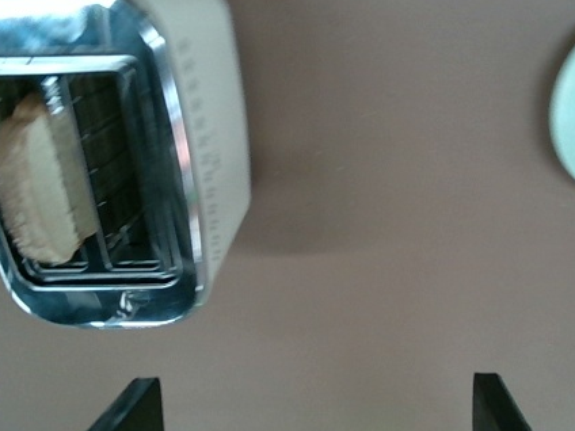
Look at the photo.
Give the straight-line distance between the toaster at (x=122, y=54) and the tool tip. Right now, the toaster at (x=122, y=54) is 24.0 cm from the gripper tips.
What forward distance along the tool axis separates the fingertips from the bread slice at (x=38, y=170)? The gripper's remaining advance to be level with the bread slice at (x=38, y=170) is 15.5 cm.
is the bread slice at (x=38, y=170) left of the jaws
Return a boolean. true
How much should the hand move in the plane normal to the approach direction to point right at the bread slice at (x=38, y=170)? To center the bread slice at (x=38, y=170) on the tool axis, the gripper moves 18.0 cm left and 6.0 cm up.
